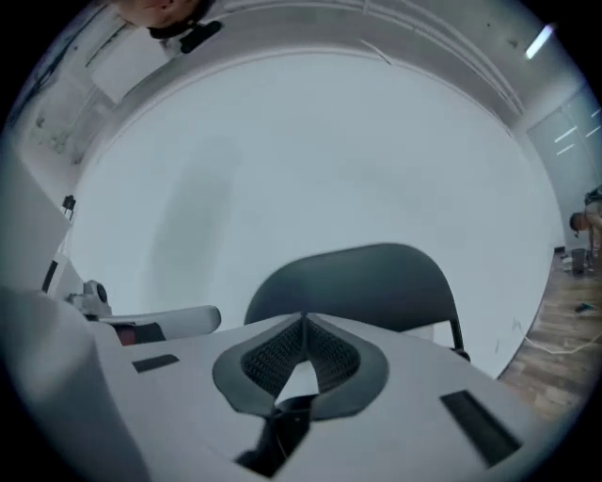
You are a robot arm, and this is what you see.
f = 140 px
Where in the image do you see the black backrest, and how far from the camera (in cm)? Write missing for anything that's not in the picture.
x=361, y=282, 23.0cm

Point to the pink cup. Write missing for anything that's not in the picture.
missing

